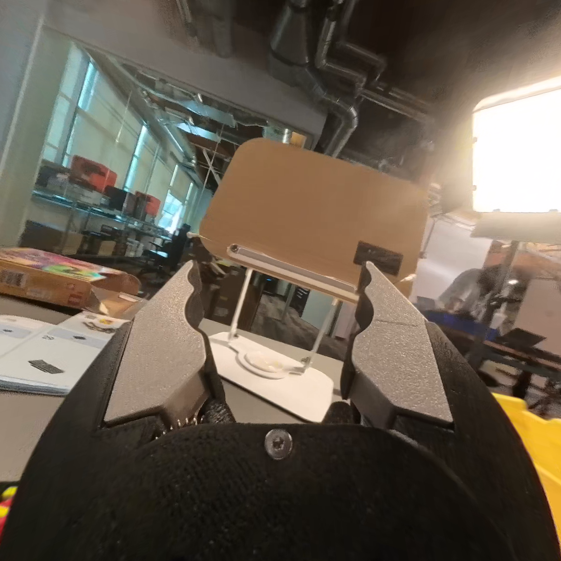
The box at 51,282 vs the yellow bin at 540,455: is the first one nearer the camera?
Nope
The wooden book stand at 316,212 vs the booklet at 39,358: is the first one nearer the camera?
Nope
The spot at pixel 512,42 vs the spot at pixel 405,103: is the first one nearer the camera?
Yep
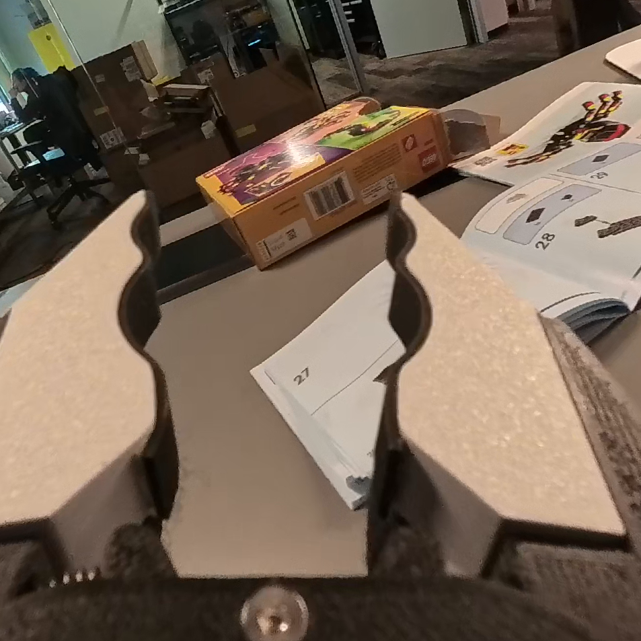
The spot at pixel 583,39 vs the spot at pixel 613,605: is the first one nearer the camera?
Nope
The spot at pixel 405,233 vs the spot at pixel 388,48: is the first one nearer the camera?
Yep
The spot at pixel 261,403 vs the spot at pixel 52,569: is the first one nearer the camera?
Nope
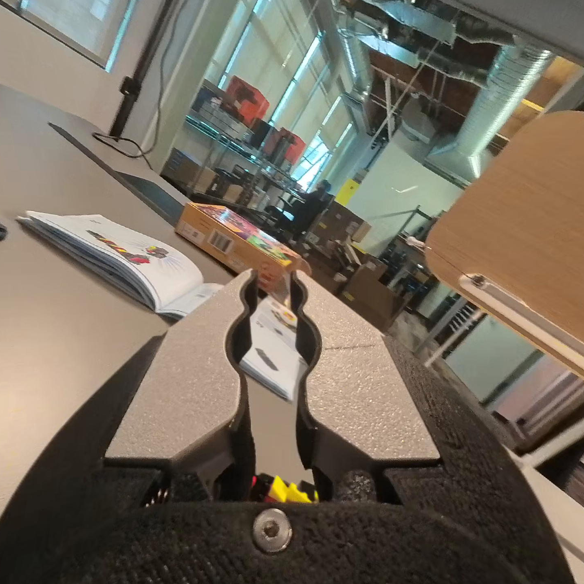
The orange Lego box at 235,237 vs the spot at pixel 157,498: is the first one nearer the camera?
Nope
The spot at pixel 280,334 vs the open instruction booklet at 121,254: is the first one nearer the camera?
Nope
The wooden book stand at 561,241 vs the spot at pixel 279,31: is the first one nearer the camera?
Yep
